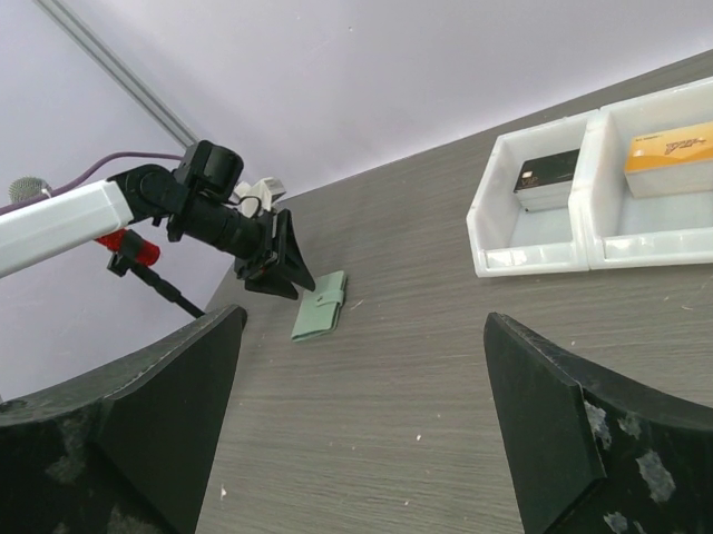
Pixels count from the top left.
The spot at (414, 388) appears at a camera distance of 517 millimeters.
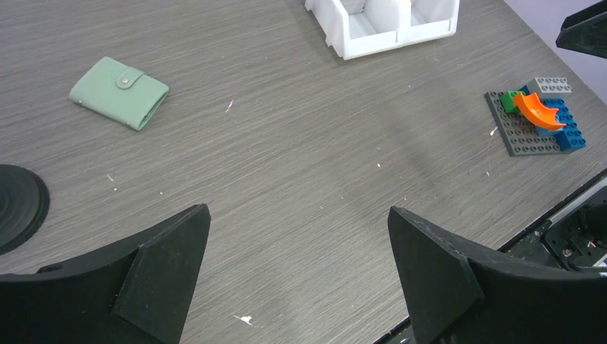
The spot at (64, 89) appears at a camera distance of 427 millimeters.
